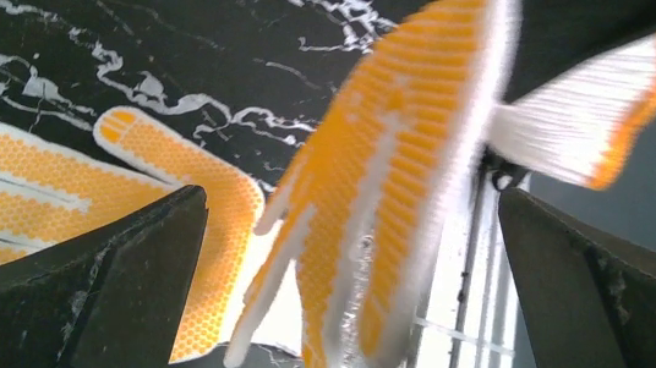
Operator: Assuming x increases rightward, does the orange-dotted glove located at (41,195) have a smaller x-coordinate than the image's centre pixel?
A. no B. yes
Robot: B.
Operator: Would the right arm have the shorter reach to the orange-dotted glove located at (41,195), if arms stood at the photo's left and right edges?
A. yes B. no
Robot: B.
Operator: For which would a laser rangefinder at the camera measure a longer light flight time: the orange-dotted glove located at (41,195) or the yellow-dotted palm located at (381,171)?
A. the orange-dotted glove B. the yellow-dotted palm
Robot: A.
Operator: Suppose the yellow-dotted palm located at (381,171) and the orange-dotted glove located at (41,195) traded spots. Would the yellow-dotted palm located at (381,171) then be farther from the camera than the orange-dotted glove located at (41,195)?
A. yes B. no
Robot: A.
